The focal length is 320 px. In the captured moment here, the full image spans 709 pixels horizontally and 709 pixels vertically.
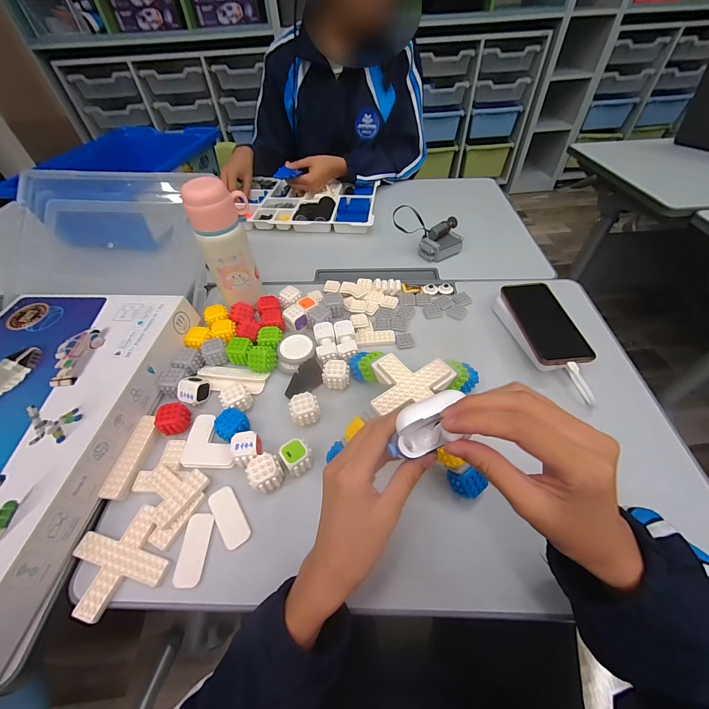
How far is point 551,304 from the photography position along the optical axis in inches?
19.64

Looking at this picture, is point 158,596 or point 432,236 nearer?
point 158,596

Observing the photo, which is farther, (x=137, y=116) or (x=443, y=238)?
(x=137, y=116)

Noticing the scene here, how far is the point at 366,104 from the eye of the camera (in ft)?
2.78

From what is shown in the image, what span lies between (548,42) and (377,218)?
1.88m

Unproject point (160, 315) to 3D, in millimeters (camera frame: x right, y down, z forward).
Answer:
(-289, -58, 481)

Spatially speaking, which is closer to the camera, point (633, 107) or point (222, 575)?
point (222, 575)

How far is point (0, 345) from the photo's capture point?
0.47m

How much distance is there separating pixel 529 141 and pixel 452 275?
1956 millimetres

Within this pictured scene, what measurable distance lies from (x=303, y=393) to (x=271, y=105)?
91.4cm

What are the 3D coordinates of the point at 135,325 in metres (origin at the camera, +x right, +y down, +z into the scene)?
(-0.318, -0.043, 0.468)

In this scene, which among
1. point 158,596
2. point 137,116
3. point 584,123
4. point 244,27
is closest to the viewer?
point 158,596

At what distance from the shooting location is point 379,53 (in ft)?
2.60

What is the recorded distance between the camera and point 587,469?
0.17 meters

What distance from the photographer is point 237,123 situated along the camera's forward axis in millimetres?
1830

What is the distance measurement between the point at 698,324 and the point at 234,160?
1867mm

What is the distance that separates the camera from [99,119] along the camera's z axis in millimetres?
1744

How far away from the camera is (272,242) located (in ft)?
2.30

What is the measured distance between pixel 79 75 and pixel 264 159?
1530mm

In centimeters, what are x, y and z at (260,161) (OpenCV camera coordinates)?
(-27.8, -56.9, 95.2)

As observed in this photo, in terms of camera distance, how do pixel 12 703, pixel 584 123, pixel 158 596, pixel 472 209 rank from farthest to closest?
pixel 584 123 > pixel 472 209 > pixel 12 703 > pixel 158 596

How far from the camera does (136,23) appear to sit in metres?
1.52

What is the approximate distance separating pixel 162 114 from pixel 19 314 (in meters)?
1.86
